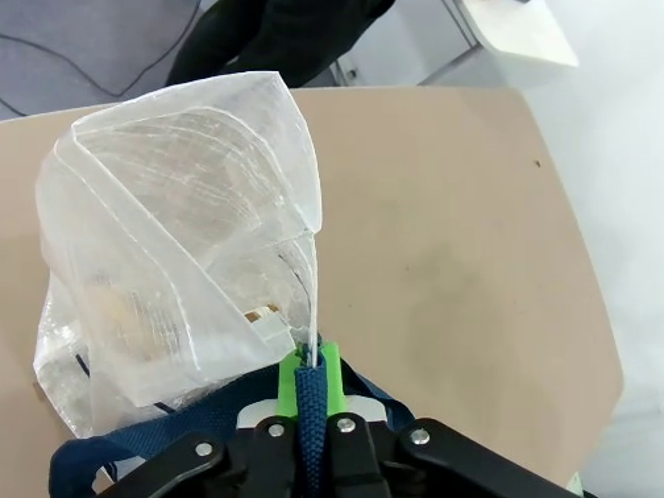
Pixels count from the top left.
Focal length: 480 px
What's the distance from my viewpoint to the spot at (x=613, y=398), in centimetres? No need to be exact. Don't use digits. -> Seventy-three centimetres.
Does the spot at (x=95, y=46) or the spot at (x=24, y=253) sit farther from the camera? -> The spot at (x=95, y=46).
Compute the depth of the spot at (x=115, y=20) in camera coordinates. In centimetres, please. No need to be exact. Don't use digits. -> One hundred thirty-seven centimetres.
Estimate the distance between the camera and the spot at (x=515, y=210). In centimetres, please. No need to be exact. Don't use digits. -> Sixty-seven centimetres.
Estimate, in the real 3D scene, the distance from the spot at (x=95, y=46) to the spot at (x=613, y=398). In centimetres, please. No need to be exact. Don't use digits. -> One hundred sixty-seven centimetres.
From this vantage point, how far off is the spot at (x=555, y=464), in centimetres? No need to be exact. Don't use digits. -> Fifty-seven centimetres.
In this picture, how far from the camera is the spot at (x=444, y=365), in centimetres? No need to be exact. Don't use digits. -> Forty-eight centimetres.
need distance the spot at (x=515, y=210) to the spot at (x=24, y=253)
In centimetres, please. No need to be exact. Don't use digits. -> Sixty-two centimetres.
